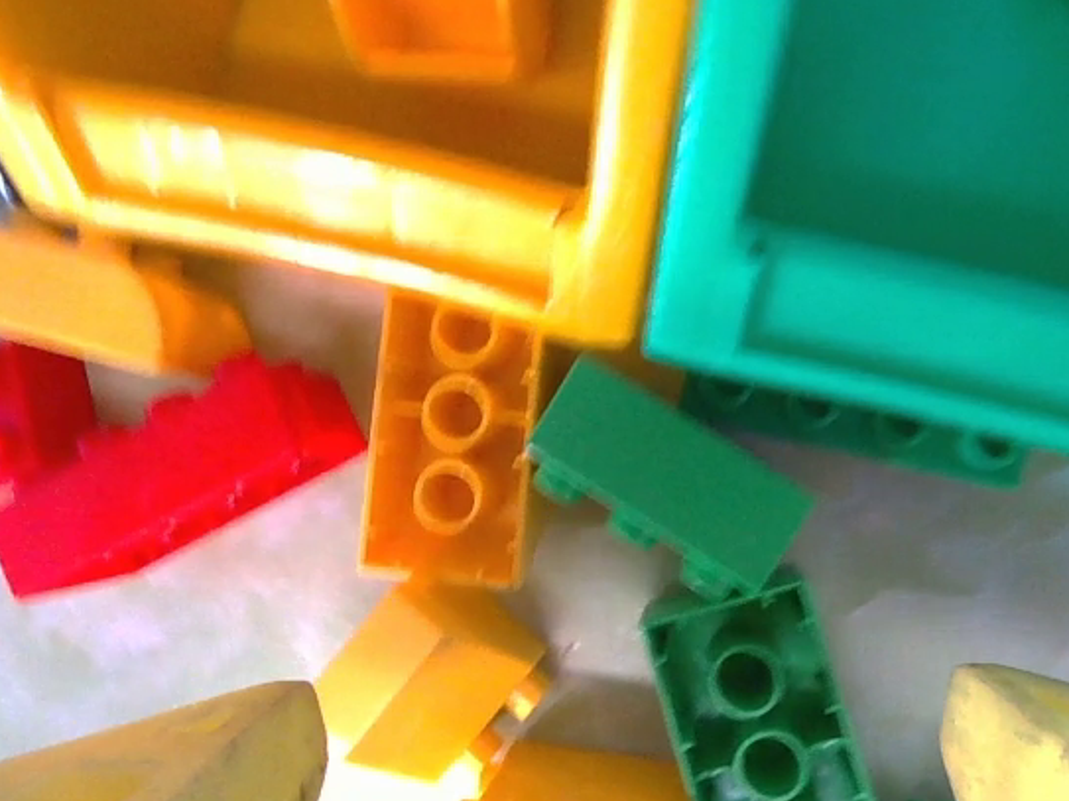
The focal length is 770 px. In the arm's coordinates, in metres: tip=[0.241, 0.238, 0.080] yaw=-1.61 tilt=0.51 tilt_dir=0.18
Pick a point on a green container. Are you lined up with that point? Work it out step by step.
Green container: pixel (955, 193)
Where the gripper would land: (663, 624)
Offset right in the image ≈ 0.061 m
Offset up in the image ≈ 0.083 m
Image right, in the arm's axes = (cos(yaw), sin(yaw)) = (cos(-1.61), sin(-1.61)) = (-0.039, -0.999)
Image up, in the arm's axes = (-sin(yaw), cos(yaw)) = (0.999, -0.039)
Move = offset right × image right + offset up × image up = 0.061 × (-0.039, -0.999) + 0.083 × (0.999, -0.039) = (0.081, -0.064) m
Target = tip + move = (0.241, 0.238) + (0.081, -0.064) = (0.322, 0.174) m
Length of the move = √(0.081² + (-0.064)²) = 0.103 m
Lined up (within 0.02 m)? 0.103 ≥ 0.02, so no
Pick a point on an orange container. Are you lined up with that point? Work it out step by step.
Orange container: pixel (182, 132)
Where the gripper would land: (663, 624)
Offset right in the image ≈ -0.077 m
Offset up in the image ≈ 0.087 m
Image right, in the arm's axes = (cos(yaw), sin(yaw)) = (cos(-1.61), sin(-1.61)) = (-0.039, -0.999)
Image up, in the arm's axes = (-sin(yaw), cos(yaw)) = (0.999, -0.039)
Move = offset right × image right + offset up × image up = -0.077 × (-0.039, -0.999) + 0.087 × (0.999, -0.039) = (0.090, 0.074) m
Target = tip + move = (0.241, 0.238) + (0.090, 0.074) = (0.331, 0.312) m
Length of the move = √(0.090² + 0.074²) = 0.117 m
Lined up (within 0.02 m)? 0.117 ≥ 0.02, so no
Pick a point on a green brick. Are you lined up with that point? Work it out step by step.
Green brick: pixel (680, 489)
Where the gripper would land: (663, 624)
Offset right in the image ≈ 0.004 m
Offset up in the image ≈ 0.025 m
Image right, in the arm's axes = (cos(yaw), sin(yaw)) = (cos(-1.61), sin(-1.61)) = (-0.039, -0.999)
Image up, in the arm's axes = (-sin(yaw), cos(yaw)) = (0.999, -0.039)
Move = offset right × image right + offset up × image up = 0.004 × (-0.039, -0.999) + 0.025 × (0.999, -0.039) = (0.025, -0.005) m
Target = tip + move = (0.241, 0.238) + (0.025, -0.005) = (0.266, 0.233) m
Length of the move = √(0.025² + (-0.005)²) = 0.025 m
Lined up (within 0.02 m)? 0.025 ≥ 0.02, so no
